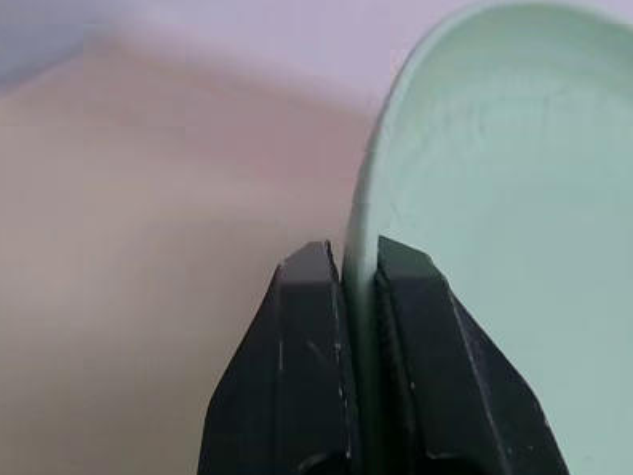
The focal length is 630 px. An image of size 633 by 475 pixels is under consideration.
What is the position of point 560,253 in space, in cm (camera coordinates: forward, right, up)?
(15.1, 5.7, -0.4)

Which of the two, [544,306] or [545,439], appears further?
[544,306]

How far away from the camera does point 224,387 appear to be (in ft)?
0.217

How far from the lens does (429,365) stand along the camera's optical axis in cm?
6.9

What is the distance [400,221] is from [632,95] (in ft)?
0.351

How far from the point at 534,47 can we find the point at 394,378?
12.3cm

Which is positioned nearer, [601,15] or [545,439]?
[545,439]

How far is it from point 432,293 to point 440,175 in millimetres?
63

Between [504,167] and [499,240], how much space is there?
0.020 m

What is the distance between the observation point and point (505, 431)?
0.064 m

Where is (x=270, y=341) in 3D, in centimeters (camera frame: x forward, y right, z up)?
(7.1, -0.5, -1.2)

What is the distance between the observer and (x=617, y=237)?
0.548 ft

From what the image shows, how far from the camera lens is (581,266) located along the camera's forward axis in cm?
15.4

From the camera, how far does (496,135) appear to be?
5.97 inches

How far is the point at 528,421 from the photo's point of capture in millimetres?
66

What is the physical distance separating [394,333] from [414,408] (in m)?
0.010

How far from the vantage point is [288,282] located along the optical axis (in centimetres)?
7.7

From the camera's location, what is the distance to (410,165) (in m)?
0.130

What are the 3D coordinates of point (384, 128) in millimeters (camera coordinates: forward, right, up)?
(108, 12, 19)
